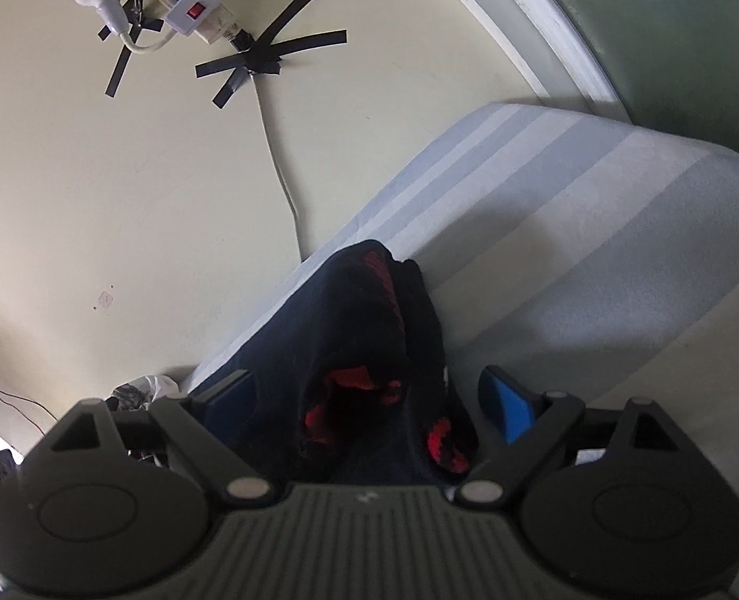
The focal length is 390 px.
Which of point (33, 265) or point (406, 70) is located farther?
point (33, 265)

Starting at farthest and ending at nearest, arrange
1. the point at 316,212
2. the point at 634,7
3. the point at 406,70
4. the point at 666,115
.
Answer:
1. the point at 316,212
2. the point at 406,70
3. the point at 666,115
4. the point at 634,7

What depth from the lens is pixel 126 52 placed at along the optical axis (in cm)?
43.4

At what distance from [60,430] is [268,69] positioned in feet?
1.677

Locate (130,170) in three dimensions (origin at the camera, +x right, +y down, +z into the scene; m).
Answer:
(-0.392, -0.209, 0.541)

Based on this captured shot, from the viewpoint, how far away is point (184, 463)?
0.066 meters

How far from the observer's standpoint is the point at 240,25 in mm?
417

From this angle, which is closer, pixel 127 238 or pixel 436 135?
pixel 436 135

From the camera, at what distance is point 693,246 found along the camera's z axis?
107 millimetres

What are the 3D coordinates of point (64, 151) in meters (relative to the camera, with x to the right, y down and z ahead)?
(-0.548, -0.262, 0.521)

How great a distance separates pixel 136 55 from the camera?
0.437m

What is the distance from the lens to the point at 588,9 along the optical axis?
22.4 centimetres

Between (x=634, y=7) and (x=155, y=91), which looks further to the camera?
(x=155, y=91)

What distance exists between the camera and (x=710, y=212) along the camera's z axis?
0.345ft

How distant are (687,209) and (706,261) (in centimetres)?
2.9

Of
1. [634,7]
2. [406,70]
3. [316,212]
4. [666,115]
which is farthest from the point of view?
[316,212]

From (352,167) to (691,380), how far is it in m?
0.489

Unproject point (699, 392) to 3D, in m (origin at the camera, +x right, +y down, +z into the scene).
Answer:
(0.094, 0.027, 0.083)

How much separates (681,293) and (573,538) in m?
0.102

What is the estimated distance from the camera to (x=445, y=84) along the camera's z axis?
443 millimetres

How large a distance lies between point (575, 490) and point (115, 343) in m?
0.925

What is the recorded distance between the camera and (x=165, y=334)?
71.8cm

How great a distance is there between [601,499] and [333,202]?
0.530 meters
